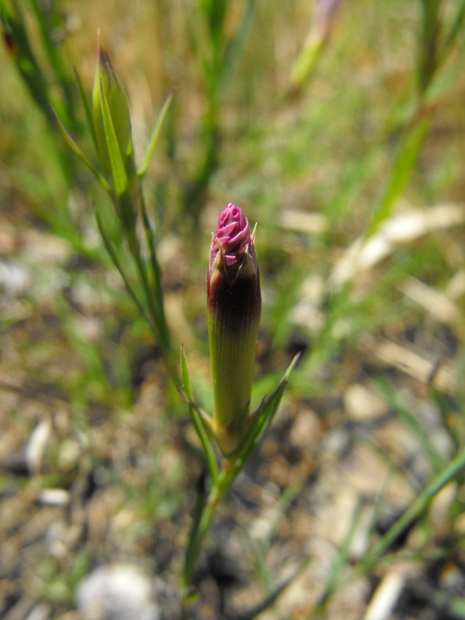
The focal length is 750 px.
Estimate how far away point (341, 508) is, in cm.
9.4
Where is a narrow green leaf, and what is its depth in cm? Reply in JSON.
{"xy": [198, 419], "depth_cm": 5.8}
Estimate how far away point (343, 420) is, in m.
0.103
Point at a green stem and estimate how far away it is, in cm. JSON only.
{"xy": [205, 523], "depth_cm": 6.4}
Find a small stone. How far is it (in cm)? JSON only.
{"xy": [364, 404], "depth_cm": 10.5}
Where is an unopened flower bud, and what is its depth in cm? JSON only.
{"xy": [232, 323], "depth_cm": 5.0}
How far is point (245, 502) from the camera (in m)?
0.094
